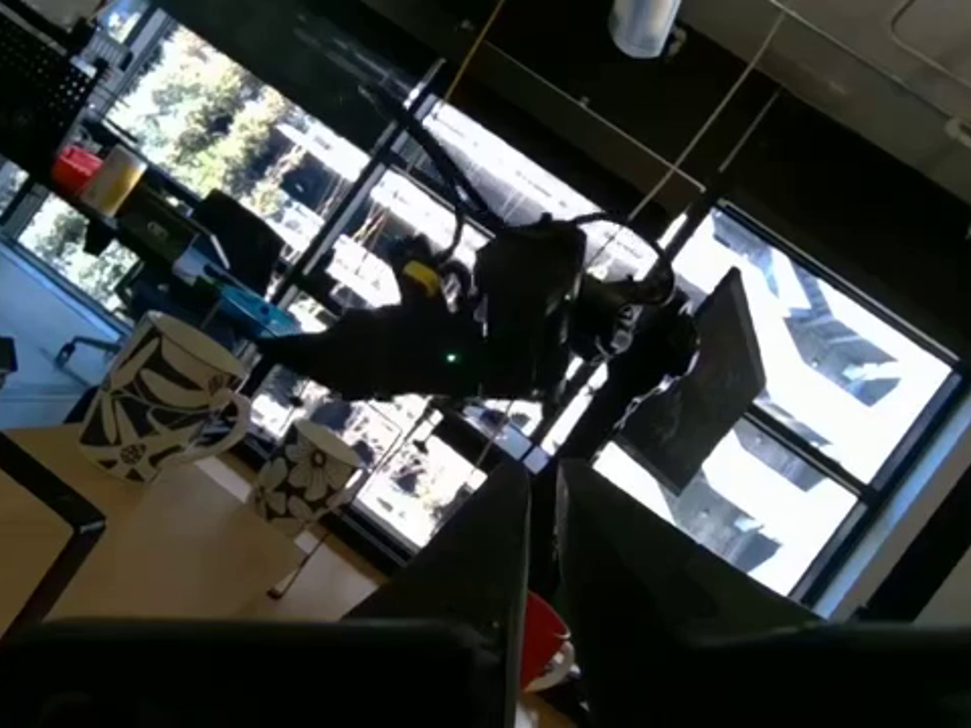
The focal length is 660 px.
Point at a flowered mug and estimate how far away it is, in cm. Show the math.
Location: (168, 391)
Edge pixels: (135, 479), (210, 341)
Size in the image = √((210 − 135)² + (479 − 341)²) = 157 px
Physical size ≈ 11.5 cm
Distance from the camera = focal length × physical size ÷ size in the image = 660 × 11.5 ÷ 157 = 48.3 cm
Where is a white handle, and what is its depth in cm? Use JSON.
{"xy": [559, 674], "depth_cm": 74.5}
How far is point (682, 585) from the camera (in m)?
0.064
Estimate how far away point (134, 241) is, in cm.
202.8
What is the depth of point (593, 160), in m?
3.178
